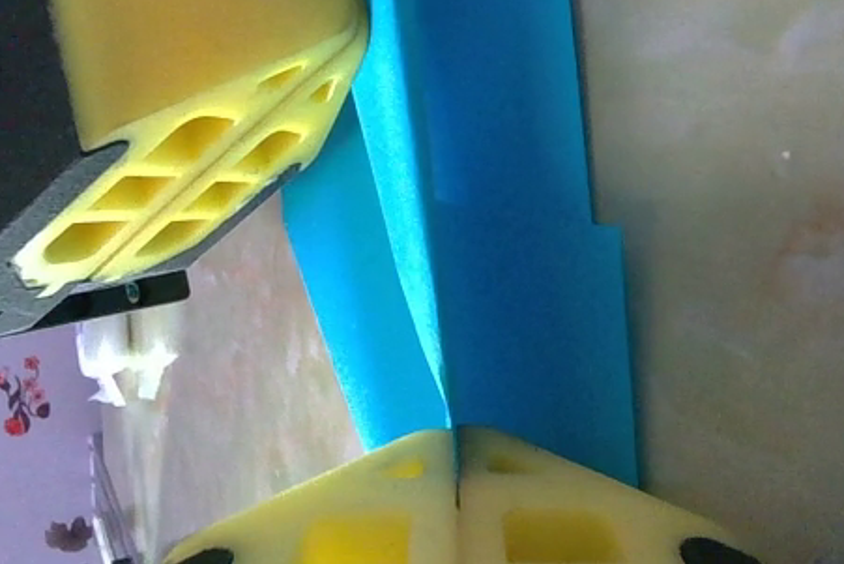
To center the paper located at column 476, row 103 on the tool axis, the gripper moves 0 centimeters right and 4 centimeters up.
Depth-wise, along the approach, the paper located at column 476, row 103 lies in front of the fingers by 2 centimeters.
